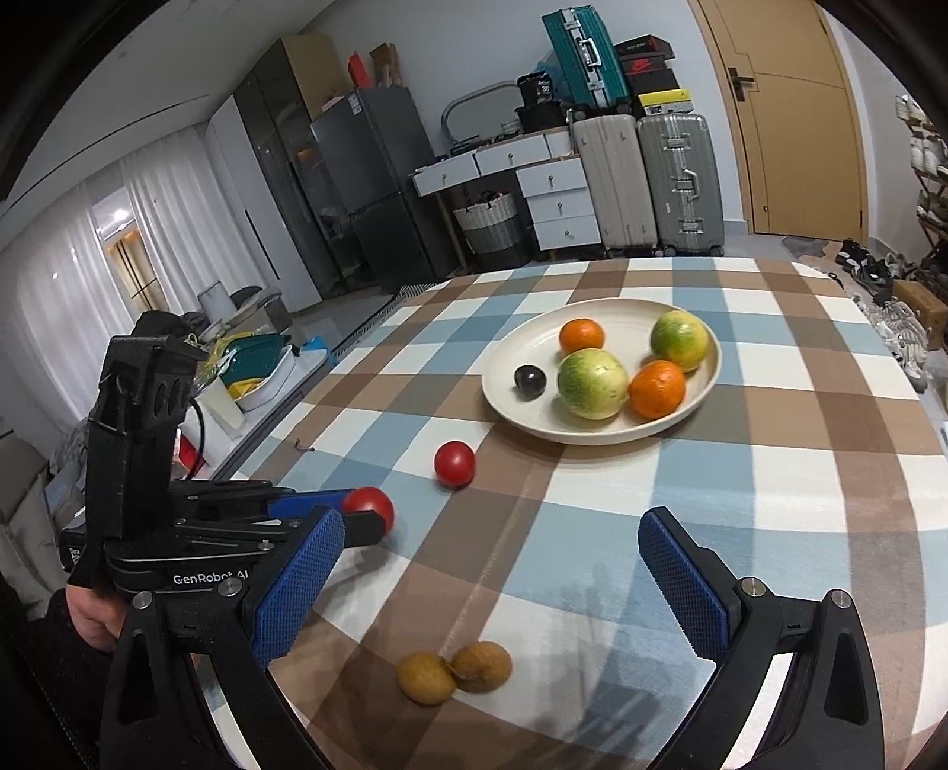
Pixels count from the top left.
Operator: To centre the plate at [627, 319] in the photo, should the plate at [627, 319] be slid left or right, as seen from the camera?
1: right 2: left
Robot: 2
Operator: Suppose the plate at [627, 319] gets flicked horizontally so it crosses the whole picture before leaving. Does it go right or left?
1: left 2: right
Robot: 1
